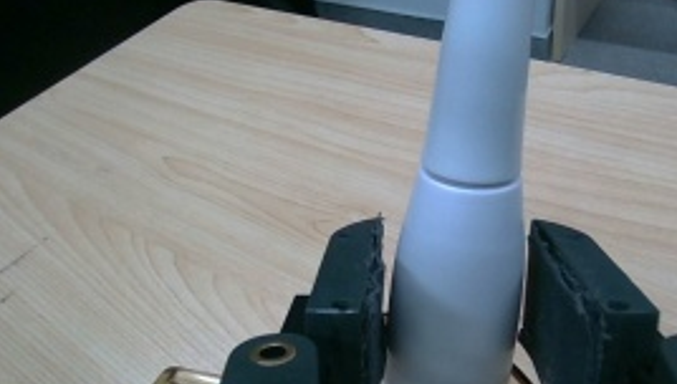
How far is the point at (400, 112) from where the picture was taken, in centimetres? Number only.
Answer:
34.5
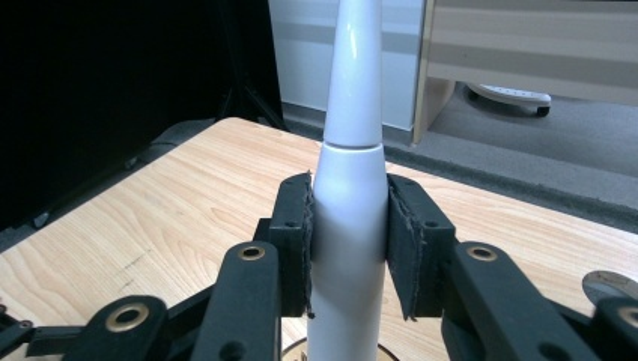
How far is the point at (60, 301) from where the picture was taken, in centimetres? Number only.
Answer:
30.7
